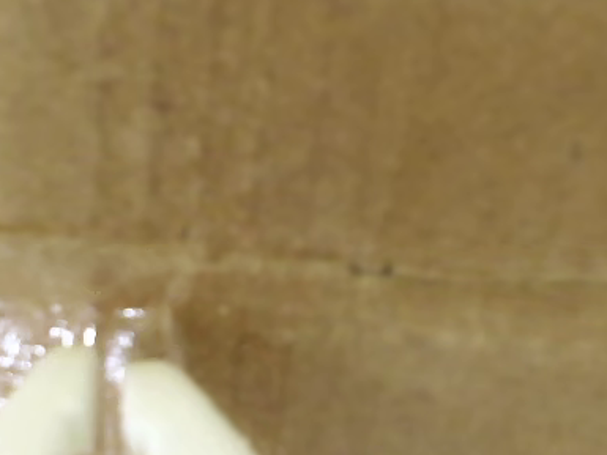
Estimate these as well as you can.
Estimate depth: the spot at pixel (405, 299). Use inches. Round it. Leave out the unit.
4

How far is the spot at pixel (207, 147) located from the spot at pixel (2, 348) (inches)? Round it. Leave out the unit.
1

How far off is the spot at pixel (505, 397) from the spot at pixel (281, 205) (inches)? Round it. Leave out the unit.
1

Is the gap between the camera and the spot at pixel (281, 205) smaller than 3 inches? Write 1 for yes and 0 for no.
0

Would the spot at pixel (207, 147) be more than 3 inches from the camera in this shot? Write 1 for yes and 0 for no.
1

